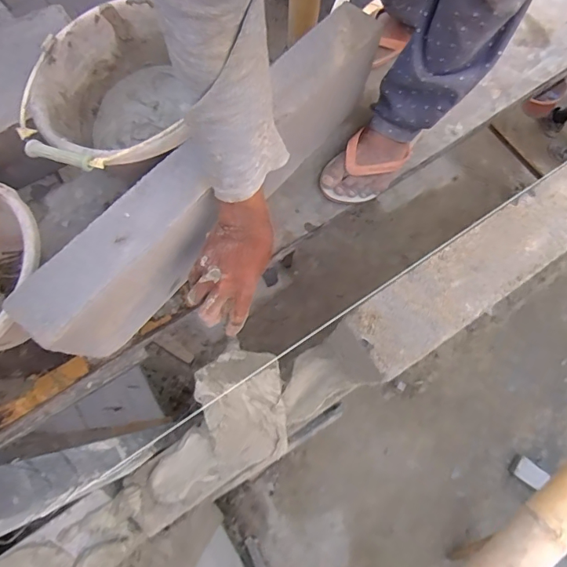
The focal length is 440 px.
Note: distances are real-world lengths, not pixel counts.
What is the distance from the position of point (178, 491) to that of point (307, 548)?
7.640 feet

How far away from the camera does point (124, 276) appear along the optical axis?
0.523 m

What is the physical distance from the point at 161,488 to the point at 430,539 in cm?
238.4

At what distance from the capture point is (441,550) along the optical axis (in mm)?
2481

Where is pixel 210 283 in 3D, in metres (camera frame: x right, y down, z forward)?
(-0.086, -0.004, 0.538)

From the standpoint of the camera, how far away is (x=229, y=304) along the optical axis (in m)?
0.533

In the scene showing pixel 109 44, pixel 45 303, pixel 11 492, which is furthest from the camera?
pixel 109 44

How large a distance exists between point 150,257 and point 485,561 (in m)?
0.669

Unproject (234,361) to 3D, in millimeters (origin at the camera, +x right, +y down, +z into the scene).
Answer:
(-59, 90, 565)

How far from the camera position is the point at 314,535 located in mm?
2628

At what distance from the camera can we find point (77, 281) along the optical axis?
1.637ft

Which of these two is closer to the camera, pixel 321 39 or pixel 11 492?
pixel 11 492

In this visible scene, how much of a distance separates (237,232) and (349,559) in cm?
255.0

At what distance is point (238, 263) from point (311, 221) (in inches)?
9.93

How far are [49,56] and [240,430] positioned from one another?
0.555 metres

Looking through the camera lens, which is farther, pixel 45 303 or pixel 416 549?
pixel 416 549

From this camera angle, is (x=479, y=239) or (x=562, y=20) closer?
(x=479, y=239)

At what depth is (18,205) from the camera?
56.5 cm

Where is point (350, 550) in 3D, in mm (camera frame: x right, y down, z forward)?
(362, 1380, 2563)

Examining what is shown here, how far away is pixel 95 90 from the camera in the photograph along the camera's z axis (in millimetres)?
675

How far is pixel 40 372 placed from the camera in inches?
26.99

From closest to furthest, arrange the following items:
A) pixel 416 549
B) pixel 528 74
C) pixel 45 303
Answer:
1. pixel 45 303
2. pixel 528 74
3. pixel 416 549

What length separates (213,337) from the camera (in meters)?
2.822
